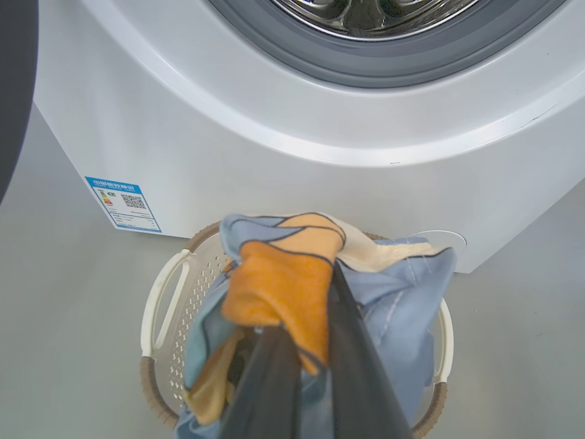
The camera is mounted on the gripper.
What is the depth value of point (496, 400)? about 381 mm
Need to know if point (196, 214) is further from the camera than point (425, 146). yes
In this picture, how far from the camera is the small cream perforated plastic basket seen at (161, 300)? about 290 mm
